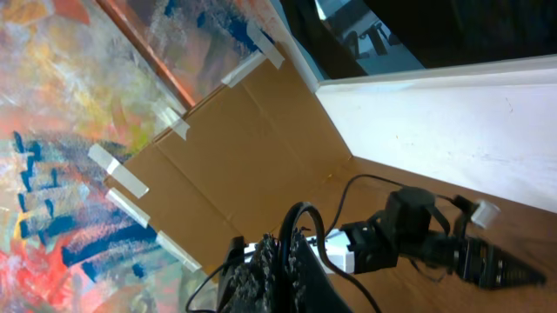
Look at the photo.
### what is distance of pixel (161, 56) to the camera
956mm

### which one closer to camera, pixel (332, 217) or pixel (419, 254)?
pixel (419, 254)

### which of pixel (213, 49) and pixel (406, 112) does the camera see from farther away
pixel (213, 49)

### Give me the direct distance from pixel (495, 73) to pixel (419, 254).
378mm

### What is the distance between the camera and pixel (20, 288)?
933mm

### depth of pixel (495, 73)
538mm

